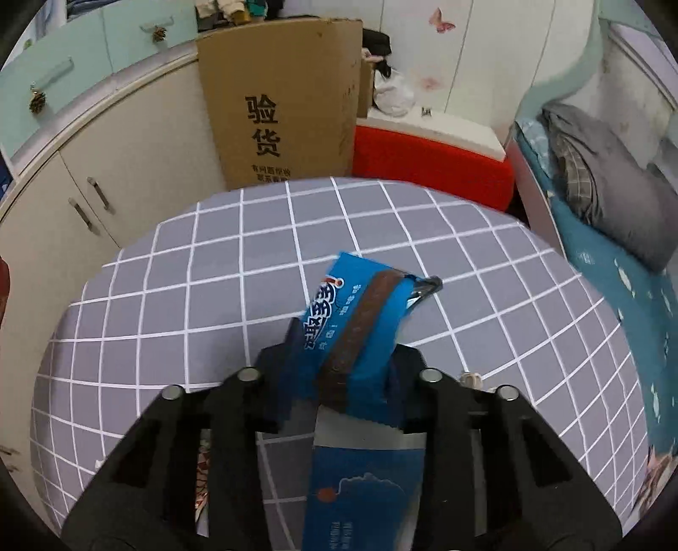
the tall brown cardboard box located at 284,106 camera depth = 25.3 inches
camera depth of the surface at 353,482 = 3.4 inches
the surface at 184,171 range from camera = 28.1 inches
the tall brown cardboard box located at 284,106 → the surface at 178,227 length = 24.6 inches
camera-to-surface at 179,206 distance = 29.3 inches
